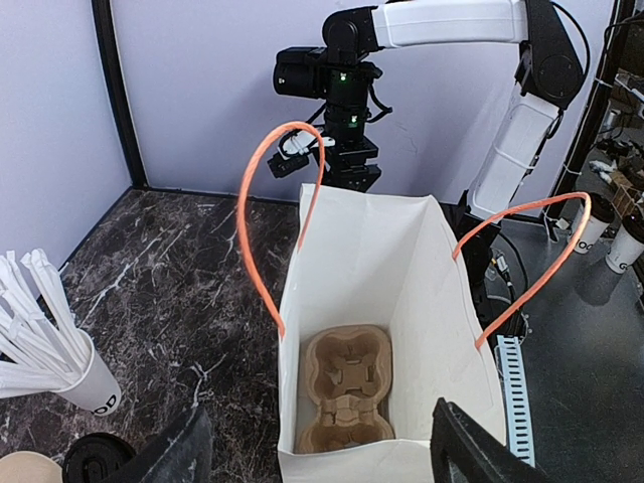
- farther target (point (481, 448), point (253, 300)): point (253, 300)
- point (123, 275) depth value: 21.9 inches
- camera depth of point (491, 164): 15.3 inches
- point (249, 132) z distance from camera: 27.6 inches
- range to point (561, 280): 22.0 inches
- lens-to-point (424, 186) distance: 28.3 inches
